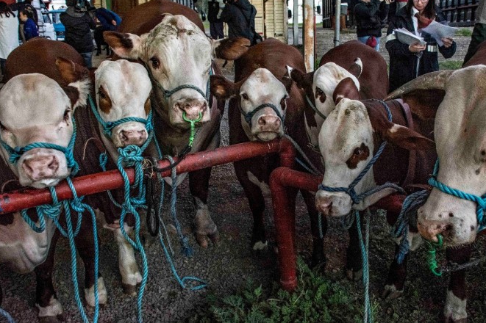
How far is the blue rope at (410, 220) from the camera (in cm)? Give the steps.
Opposite edges: (421, 189), (397, 263)
True span ~ 38.1 cm
Span in pixels = sqrt((421 - 397)**2 + (263 - 189)**2) = 78 px
Focal length ~ 430 px
Depth = focal length * true span / span in pixels = 430 * 38.1 / 78 = 210.0 cm
